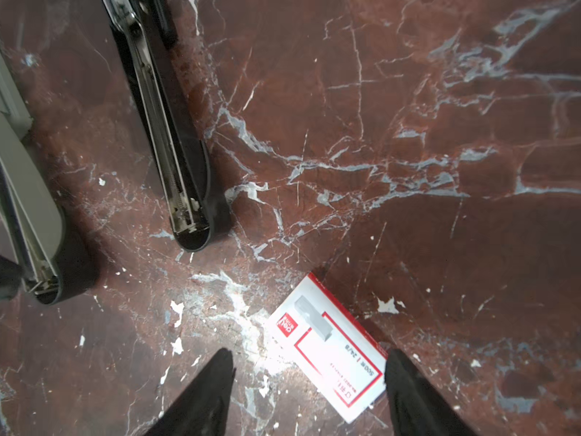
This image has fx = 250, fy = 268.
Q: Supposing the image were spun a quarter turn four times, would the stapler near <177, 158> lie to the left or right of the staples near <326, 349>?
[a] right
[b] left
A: b
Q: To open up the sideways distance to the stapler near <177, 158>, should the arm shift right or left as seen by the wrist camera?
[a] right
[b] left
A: a
